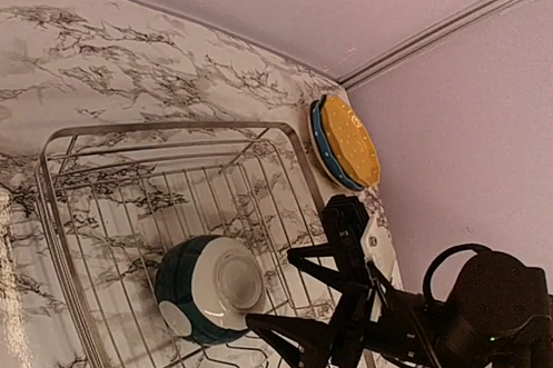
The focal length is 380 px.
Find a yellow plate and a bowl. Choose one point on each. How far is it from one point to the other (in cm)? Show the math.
Yellow plate: at (345, 130), depth ~ 70.7 cm
Bowl: at (209, 286), depth ~ 33.0 cm
Gap across the image ~ 34.8 cm
Depth gap = 70.7 - 33.0 = 37.7 cm
Distance = sqrt(gap across the image**2 + depth gap**2) = sqrt(34.8**2 + 37.7**2) = 51.3 cm
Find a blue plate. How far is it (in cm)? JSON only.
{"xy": [327, 156], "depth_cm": 63.1}
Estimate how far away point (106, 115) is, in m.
0.41
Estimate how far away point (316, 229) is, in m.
0.61
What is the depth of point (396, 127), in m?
0.83
